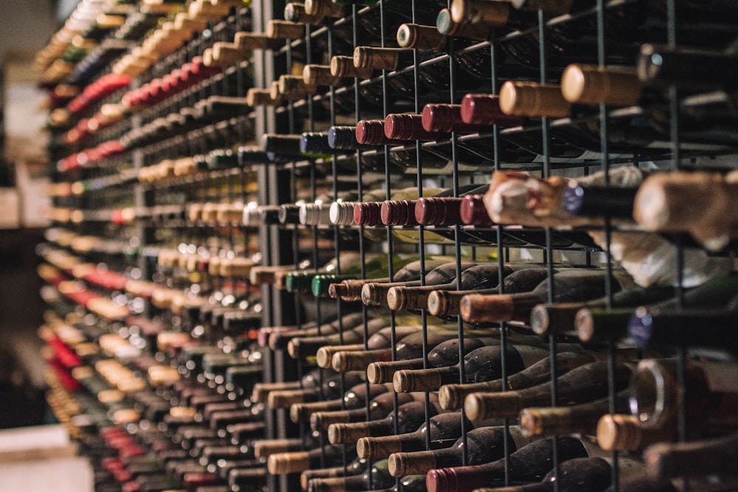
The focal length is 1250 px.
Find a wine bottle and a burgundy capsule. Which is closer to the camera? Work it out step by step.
Wine bottle: pixel (522, 378), depth ≈ 121.5 cm
Burgundy capsule: pixel (485, 111), depth ≈ 108.6 cm
Depths: 108.6 < 121.5
Closer: burgundy capsule
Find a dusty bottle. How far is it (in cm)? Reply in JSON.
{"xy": [540, 294], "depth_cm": 111.9}
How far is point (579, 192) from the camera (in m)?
0.940
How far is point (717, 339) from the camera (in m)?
0.886
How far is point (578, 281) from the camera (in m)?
1.118
